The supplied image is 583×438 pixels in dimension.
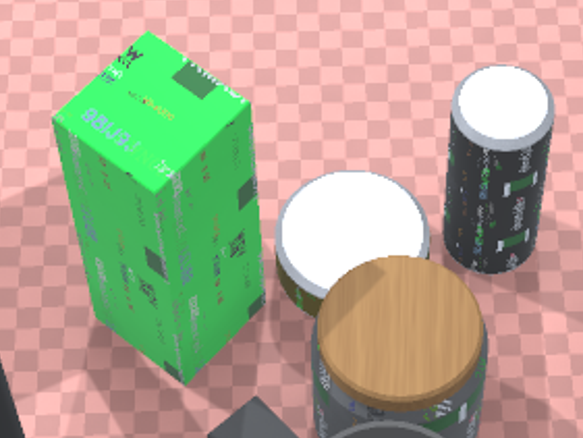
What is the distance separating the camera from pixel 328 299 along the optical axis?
1.027 meters

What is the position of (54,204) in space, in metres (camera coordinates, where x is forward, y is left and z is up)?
(1.179, 0.134, 0.008)

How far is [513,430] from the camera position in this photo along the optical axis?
1.097 meters

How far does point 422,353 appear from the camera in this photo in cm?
101.0

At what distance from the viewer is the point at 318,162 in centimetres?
118.9

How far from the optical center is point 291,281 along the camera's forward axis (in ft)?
3.666

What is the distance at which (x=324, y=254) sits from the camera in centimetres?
111.7

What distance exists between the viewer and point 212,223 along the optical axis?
1021 mm

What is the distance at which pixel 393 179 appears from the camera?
1182 mm

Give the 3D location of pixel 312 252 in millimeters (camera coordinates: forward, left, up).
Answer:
(1118, -11, -18)

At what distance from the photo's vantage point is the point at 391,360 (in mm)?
1009

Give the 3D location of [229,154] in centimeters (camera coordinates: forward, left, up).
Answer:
(99.0, 3.0, 3.1)
